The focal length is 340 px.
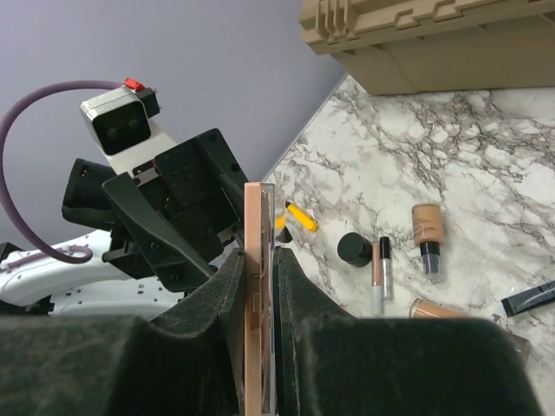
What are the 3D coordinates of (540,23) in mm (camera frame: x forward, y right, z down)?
(333, 258, -185)

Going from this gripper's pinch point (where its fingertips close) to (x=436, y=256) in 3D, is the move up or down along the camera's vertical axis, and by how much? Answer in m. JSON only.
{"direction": "down", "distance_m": 0.038}

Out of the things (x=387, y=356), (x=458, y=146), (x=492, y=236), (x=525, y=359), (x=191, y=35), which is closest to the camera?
(x=387, y=356)

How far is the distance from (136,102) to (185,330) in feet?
0.79

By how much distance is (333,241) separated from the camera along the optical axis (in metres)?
0.57

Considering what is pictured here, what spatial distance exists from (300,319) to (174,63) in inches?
25.78

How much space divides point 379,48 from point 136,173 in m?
0.39

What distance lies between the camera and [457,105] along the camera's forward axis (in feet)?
1.66

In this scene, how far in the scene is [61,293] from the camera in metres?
0.49

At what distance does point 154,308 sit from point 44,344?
1.693ft

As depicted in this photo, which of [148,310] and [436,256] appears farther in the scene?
[148,310]

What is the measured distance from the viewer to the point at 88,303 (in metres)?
0.49

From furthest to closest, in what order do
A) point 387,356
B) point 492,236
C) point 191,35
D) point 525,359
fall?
point 191,35 > point 492,236 > point 525,359 > point 387,356

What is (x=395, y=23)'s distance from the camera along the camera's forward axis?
1.306ft

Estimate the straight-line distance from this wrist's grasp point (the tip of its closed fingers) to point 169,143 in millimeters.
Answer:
184

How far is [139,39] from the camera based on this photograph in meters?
0.58

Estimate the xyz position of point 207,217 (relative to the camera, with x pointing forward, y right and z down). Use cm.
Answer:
(28.7, -6.1, 0.6)

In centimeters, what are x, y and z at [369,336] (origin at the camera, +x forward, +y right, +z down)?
(3.3, 0.9, 1.2)

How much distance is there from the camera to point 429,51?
0.44 m

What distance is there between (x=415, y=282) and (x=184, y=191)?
32.6 cm

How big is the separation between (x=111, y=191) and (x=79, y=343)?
0.23 meters

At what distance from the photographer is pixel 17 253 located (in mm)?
452

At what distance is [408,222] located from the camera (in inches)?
19.18

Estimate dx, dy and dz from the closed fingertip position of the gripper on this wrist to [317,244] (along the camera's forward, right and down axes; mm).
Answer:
(441, 71, 40)

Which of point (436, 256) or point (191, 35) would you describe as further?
point (191, 35)

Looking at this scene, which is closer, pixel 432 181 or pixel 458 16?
pixel 458 16

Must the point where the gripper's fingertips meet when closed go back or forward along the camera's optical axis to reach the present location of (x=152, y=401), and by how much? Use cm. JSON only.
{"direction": "back", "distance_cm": 10.7}
